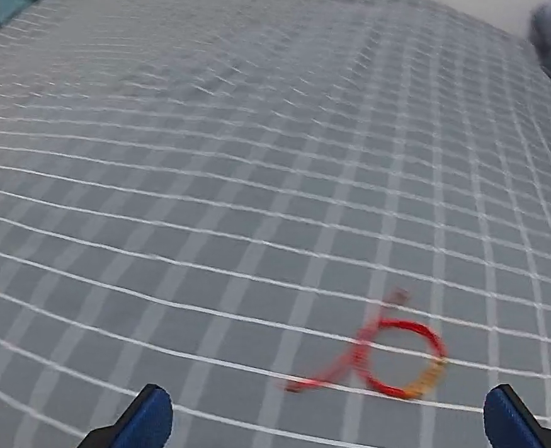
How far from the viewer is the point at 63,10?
32.78 inches

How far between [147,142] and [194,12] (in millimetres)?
507

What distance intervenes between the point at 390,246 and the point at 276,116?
0.243 meters

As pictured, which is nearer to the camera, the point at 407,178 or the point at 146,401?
the point at 146,401

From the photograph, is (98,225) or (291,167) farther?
(291,167)

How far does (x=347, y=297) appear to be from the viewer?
0.925 feet

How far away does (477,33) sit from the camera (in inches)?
29.56

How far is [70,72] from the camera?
59.7cm

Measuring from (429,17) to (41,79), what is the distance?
0.816 meters

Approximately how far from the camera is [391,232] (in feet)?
1.117

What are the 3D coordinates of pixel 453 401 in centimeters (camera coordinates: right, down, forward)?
(11.8, 11.7, 22.0)

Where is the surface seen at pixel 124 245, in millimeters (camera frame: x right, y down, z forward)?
(-128, 14, 311)

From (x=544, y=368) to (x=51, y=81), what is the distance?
79.1 centimetres

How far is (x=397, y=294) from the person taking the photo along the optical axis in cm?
28.6

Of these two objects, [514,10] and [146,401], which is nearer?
[146,401]

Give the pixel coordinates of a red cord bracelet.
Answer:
(395, 358)

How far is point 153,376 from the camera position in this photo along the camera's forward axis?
0.227 meters

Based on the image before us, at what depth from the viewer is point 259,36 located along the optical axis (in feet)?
2.267
